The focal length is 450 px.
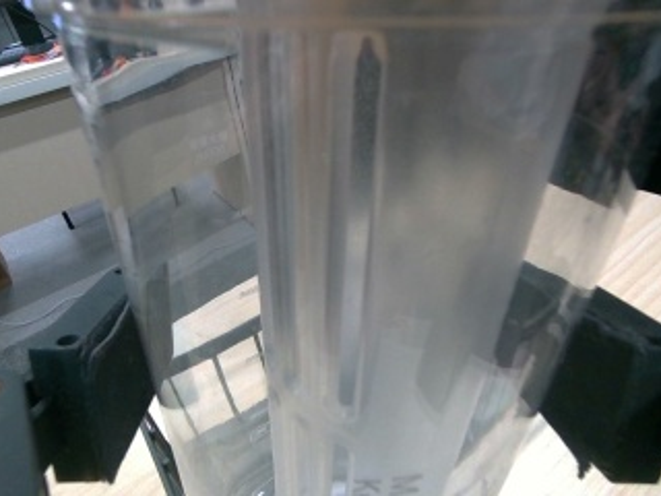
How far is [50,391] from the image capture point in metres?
0.063

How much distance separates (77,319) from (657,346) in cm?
8.9

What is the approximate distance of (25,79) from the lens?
1142 millimetres

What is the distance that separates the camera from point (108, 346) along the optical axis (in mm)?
68

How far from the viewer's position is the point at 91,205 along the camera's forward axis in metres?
2.103

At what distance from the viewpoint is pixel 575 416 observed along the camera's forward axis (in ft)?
0.265

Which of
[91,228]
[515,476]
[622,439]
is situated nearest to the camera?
[622,439]

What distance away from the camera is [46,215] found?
133.9 centimetres

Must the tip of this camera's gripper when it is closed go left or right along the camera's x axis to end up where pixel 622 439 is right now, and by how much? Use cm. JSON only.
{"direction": "right", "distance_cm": 4.4}

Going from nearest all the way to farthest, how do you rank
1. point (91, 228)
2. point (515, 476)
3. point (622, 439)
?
point (622, 439) → point (515, 476) → point (91, 228)

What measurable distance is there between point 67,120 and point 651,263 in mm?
1401

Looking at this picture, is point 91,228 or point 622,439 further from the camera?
point 91,228

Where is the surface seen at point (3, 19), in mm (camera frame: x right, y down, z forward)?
(-1717, -1199, 2212)

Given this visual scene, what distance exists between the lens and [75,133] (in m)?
1.280

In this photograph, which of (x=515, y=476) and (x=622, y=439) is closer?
(x=622, y=439)

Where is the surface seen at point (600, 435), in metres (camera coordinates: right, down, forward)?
(0.044, 0.030, 0.076)

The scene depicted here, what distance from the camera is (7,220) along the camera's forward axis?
1.276m

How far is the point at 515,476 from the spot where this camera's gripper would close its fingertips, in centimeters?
22.7

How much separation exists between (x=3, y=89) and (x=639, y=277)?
140.4 cm

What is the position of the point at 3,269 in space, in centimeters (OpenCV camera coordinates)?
(-124.5, 8.2, 160.6)

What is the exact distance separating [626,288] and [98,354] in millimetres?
427

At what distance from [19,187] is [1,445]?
1.510 metres

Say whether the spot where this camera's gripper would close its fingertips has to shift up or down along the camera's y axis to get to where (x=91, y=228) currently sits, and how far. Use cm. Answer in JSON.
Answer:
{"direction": "up", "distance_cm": 9.5}

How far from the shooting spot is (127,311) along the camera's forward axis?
76 mm

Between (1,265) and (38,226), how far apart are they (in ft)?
1.473
